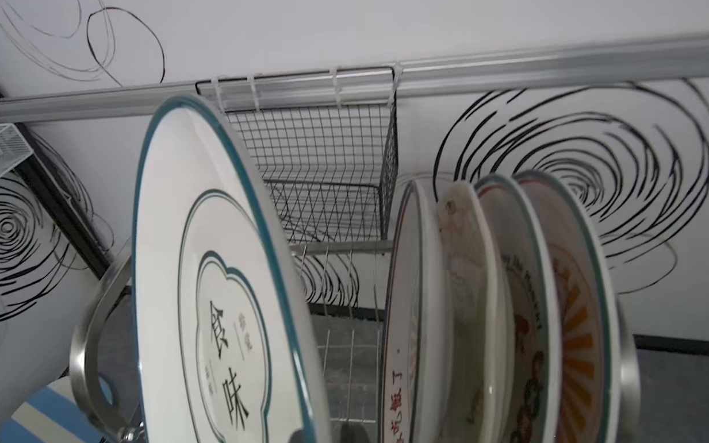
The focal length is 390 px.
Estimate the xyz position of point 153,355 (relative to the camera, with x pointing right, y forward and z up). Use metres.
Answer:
(-0.104, 0.189, -0.065)

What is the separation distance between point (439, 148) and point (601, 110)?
0.183 m

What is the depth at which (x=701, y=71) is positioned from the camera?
40.8 cm

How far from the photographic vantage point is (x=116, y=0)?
484 millimetres

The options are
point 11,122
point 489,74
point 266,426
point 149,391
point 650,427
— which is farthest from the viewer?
point 11,122

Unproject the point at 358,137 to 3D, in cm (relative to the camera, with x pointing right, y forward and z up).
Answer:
(0.2, 52.0, 10.5)

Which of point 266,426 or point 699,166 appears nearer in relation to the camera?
point 266,426

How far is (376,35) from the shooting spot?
0.451 m

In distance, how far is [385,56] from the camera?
1.521ft

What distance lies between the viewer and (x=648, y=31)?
1.333 ft

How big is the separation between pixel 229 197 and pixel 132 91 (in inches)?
20.70

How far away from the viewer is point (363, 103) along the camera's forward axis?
47.7cm

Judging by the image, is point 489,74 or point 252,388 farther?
point 489,74

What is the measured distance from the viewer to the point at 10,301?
66.0 cm

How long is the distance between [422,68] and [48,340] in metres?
0.848

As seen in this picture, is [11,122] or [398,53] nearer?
[398,53]

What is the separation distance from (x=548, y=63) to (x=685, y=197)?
257 millimetres

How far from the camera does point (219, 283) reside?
0.509ft

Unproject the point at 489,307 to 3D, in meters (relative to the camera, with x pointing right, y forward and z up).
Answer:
(0.056, 0.169, -0.035)

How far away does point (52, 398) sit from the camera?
648 mm

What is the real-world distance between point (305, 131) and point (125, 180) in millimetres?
409

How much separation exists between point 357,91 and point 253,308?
1.212 ft

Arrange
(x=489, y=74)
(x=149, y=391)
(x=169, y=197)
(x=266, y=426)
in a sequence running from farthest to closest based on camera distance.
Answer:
1. (x=489, y=74)
2. (x=149, y=391)
3. (x=169, y=197)
4. (x=266, y=426)
